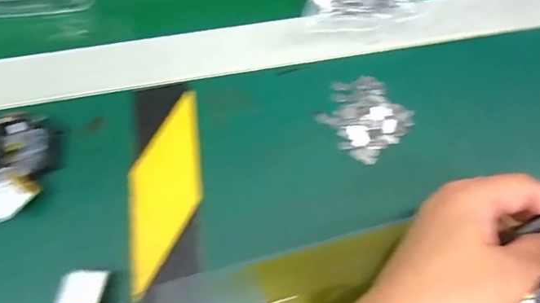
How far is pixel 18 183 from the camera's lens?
318mm

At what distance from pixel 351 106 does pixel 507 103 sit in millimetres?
439

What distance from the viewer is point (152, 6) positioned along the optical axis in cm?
64.6

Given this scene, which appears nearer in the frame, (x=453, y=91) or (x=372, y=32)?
(x=372, y=32)

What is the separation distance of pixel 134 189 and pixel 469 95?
51.4 centimetres

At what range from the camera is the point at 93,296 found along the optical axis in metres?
0.294

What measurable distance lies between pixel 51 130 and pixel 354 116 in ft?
0.655

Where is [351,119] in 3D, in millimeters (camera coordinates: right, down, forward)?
(58, -23, 321)

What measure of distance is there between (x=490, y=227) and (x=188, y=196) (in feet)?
0.617

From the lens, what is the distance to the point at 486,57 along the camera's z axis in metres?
0.612

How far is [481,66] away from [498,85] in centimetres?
4.8

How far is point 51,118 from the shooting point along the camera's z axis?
1.124ft

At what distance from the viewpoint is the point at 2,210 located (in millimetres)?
314

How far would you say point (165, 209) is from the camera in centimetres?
32.0

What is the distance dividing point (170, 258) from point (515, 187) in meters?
0.207

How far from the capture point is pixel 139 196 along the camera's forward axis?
0.326 m

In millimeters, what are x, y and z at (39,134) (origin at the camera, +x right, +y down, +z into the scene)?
(-146, -13, 342)

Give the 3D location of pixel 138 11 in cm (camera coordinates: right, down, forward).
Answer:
(-16.5, -18.4, 63.7)

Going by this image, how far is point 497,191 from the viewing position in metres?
0.220

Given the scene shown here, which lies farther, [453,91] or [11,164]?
[453,91]
